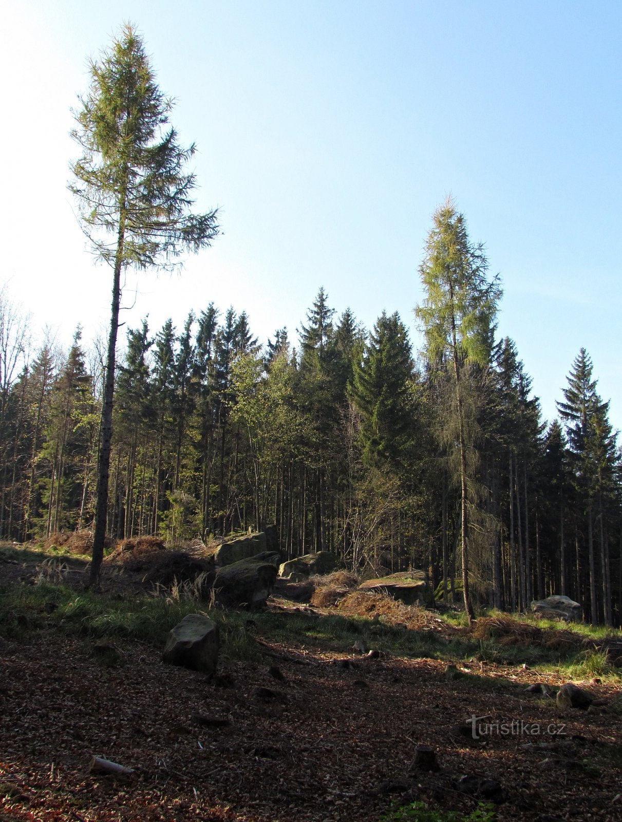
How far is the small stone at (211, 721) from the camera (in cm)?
517.2
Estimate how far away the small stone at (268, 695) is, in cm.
645.7
